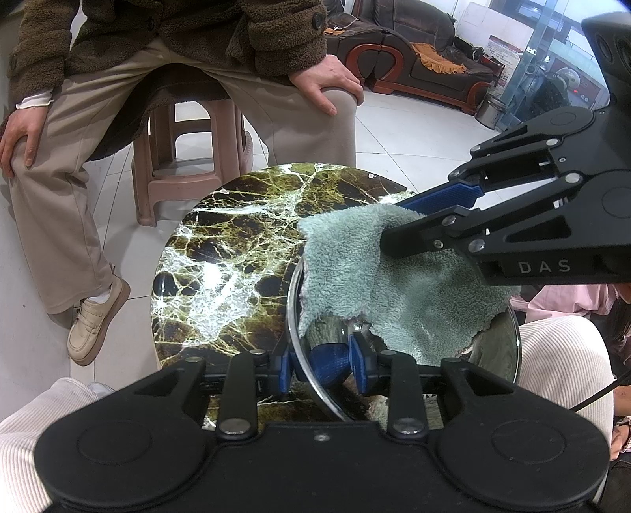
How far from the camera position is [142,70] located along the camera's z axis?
428mm

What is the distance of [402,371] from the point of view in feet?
0.299

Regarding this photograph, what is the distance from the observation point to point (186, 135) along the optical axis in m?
1.162

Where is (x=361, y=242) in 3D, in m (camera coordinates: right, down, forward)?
(0.022, -0.015, 0.167)

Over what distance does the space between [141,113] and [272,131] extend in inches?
12.95

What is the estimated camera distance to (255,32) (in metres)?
0.345

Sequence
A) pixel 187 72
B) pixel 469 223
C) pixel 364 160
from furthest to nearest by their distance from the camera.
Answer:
pixel 364 160, pixel 187 72, pixel 469 223

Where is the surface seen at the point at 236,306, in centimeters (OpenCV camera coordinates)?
(-6.0, 2.6, 19.9)

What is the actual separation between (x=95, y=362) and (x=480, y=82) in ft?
9.126

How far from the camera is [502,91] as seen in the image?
1908 millimetres

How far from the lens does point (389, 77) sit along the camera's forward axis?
1.769 meters

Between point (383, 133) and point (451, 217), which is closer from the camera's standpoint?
point (451, 217)

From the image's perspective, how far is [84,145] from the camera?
397mm

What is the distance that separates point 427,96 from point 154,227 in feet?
6.991

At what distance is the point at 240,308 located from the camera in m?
0.199

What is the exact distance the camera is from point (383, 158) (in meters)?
1.346

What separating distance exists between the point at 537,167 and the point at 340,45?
78.76 inches

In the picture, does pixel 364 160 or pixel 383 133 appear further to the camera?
pixel 383 133

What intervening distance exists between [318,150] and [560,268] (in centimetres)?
51.8

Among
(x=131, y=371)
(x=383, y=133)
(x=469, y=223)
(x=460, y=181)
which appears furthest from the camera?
(x=383, y=133)

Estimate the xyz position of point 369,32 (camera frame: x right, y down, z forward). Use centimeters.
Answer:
(31.2, -156.6, 147.5)

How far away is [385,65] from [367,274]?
2.132 metres

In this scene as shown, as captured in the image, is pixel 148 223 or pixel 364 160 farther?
pixel 364 160
